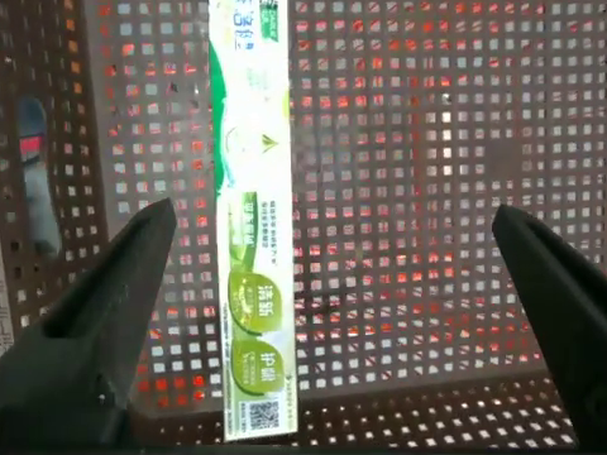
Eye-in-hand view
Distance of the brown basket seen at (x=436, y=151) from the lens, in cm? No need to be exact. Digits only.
26
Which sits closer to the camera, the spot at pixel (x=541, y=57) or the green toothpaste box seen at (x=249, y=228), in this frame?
green toothpaste box seen at (x=249, y=228)
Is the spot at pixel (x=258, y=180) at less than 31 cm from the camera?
yep
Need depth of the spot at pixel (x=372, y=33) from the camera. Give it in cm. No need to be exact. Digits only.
25
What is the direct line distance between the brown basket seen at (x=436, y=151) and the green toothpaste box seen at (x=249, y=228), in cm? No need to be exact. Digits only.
14
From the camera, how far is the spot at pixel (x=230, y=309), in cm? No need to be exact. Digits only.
20
